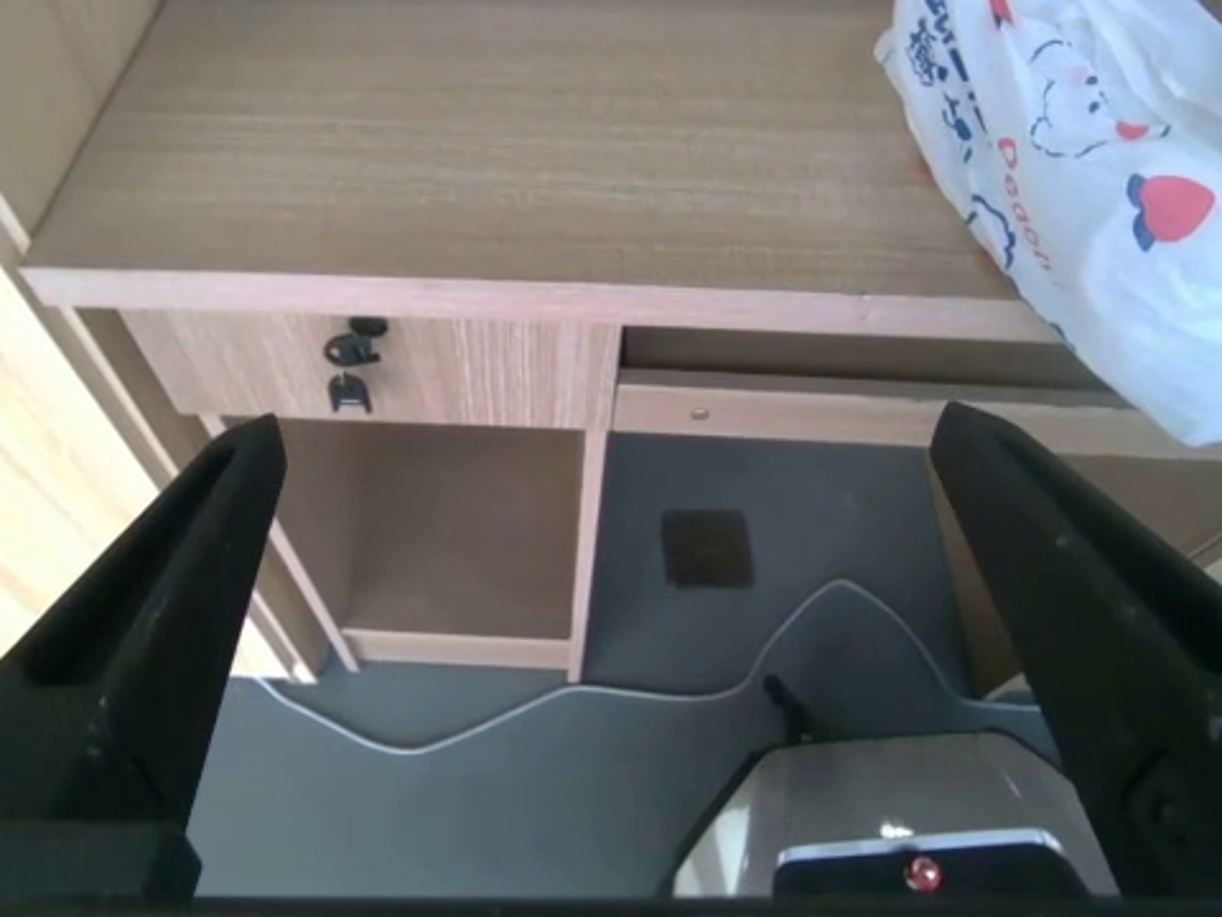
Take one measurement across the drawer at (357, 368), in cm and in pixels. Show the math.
Physical size ~ 28.2 cm
Edge pixels: (149, 361), (615, 377)
Size in pixels = sqrt((615 - 149)**2 + (377 - 361)**2) = 466 px
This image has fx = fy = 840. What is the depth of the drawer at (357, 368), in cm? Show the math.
Distance = focal length * physical size / size in pixels = 840 * 28.2 / 466 = 50.8 cm
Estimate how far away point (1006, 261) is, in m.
0.402
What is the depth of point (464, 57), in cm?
52.7
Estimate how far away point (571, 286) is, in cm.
42.1
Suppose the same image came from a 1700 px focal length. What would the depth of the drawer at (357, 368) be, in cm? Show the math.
Distance = focal length * physical size / size in pixels = 1700 * 28.2 / 466 = 102.9 cm
